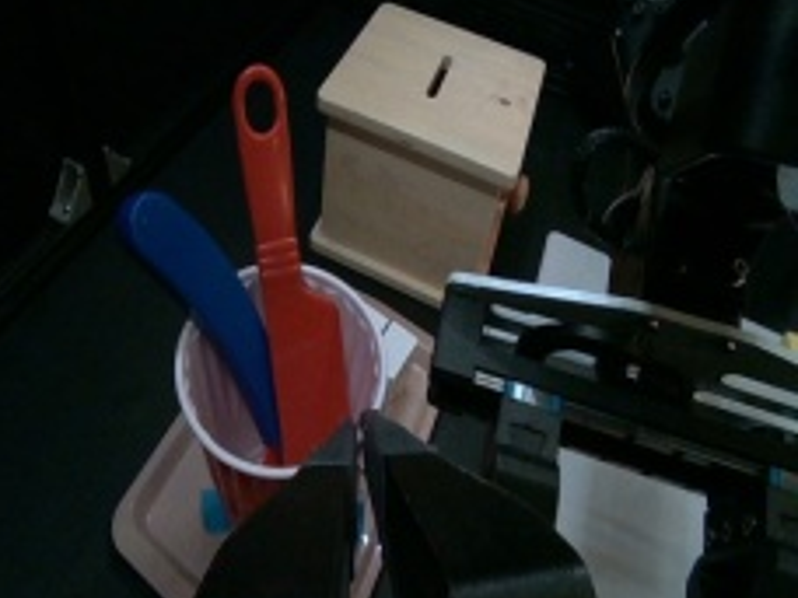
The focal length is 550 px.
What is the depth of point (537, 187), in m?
0.567
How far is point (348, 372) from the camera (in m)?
0.296
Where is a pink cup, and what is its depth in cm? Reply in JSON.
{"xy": [211, 403], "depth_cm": 28.8}
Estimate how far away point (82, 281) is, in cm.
42.9
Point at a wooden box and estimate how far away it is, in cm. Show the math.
Pixel: (428, 120)
Endpoints: (329, 124), (514, 191)
Span in pixels = √((514 - 329)² + (191 - 124)²) = 197 px
True span ≈ 13.9 cm
Depth = focal length · true span / span in pixels = 550 · 13.9 / 197 = 38.8 cm
